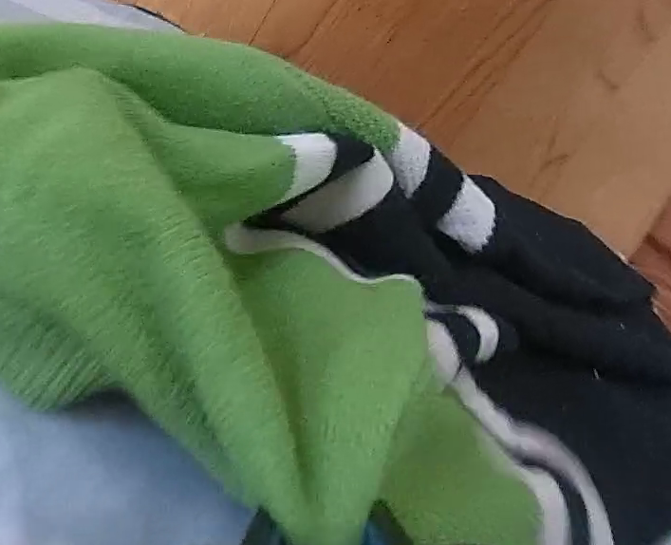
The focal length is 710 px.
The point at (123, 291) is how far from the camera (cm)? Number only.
14.4
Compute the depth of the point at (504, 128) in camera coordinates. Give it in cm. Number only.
52.9
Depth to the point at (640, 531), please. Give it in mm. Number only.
267
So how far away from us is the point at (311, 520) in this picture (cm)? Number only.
13.2
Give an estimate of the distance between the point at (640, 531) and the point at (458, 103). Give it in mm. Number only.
341
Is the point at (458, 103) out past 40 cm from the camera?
yes
